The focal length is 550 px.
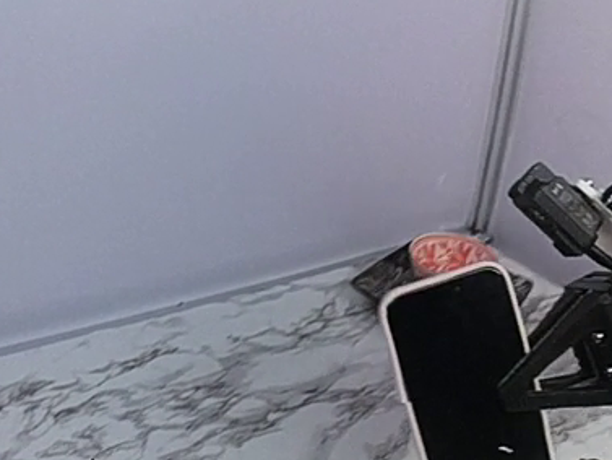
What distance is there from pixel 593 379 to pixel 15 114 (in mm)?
541

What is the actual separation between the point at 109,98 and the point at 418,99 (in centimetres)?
43.9

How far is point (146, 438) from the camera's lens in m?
0.466

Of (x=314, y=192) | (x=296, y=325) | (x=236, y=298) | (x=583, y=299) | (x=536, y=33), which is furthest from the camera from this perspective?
(x=536, y=33)

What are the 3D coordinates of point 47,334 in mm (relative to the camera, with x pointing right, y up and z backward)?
(-301, -121, -584)

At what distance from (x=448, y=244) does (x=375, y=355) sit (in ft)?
0.694

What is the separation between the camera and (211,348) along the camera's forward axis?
592 mm

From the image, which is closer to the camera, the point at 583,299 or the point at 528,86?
the point at 583,299

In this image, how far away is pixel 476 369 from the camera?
0.282 meters

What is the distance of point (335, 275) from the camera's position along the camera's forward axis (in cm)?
74.7

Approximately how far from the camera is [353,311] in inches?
26.62

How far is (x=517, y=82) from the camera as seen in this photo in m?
0.833

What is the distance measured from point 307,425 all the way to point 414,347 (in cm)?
25.1

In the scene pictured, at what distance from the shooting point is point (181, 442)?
46.6 centimetres

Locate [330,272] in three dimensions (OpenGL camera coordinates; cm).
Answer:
(3.4, -5.8, -75.6)

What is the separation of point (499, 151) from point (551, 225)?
0.649m

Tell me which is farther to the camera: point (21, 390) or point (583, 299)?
point (21, 390)

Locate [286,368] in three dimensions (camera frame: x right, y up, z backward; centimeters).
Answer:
(-2.1, -14.7, -57.2)

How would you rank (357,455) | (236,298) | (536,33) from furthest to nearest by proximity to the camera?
(536,33) > (236,298) > (357,455)

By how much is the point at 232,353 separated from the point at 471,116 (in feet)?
1.762

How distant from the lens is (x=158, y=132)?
583mm

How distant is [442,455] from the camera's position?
0.278 metres
